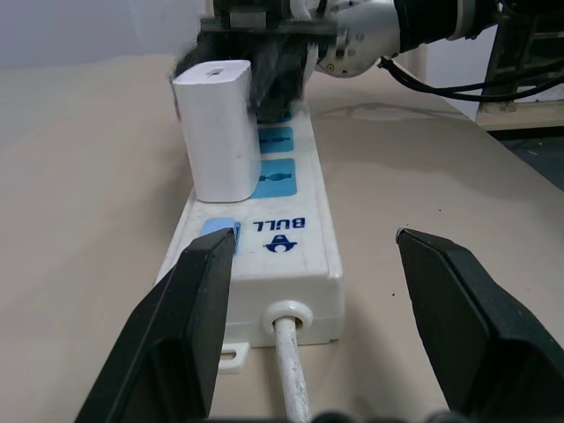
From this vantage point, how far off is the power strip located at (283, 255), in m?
0.110 m.
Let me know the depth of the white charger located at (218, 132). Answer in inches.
4.8 in.
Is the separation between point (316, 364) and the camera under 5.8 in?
Yes.
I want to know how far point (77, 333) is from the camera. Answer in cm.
12.9 cm.
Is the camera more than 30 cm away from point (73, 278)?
No.
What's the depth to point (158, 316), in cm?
6.4 cm.
